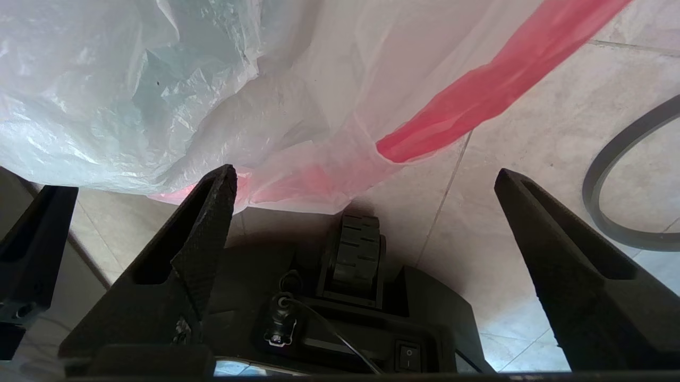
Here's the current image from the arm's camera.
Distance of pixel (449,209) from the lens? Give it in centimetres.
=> Around 51.7 cm.
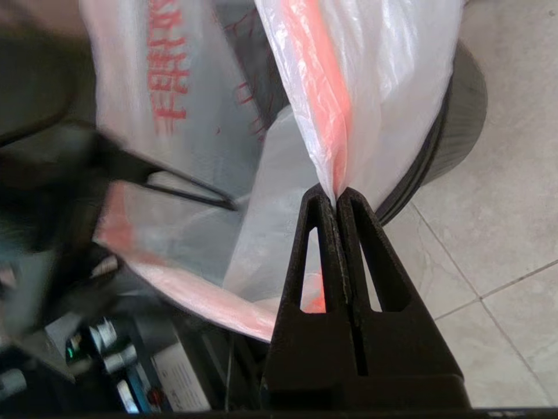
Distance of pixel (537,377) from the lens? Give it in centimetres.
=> Around 45.2 cm.
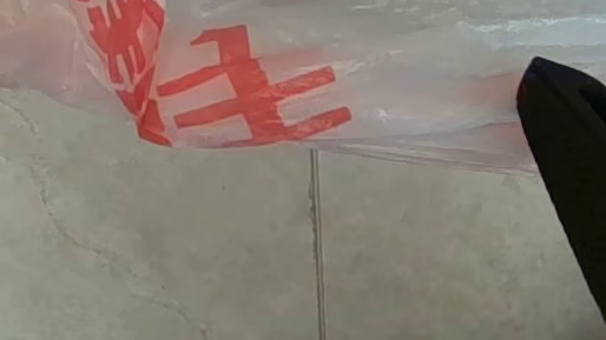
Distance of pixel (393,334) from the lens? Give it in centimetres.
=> Around 42.5 cm.
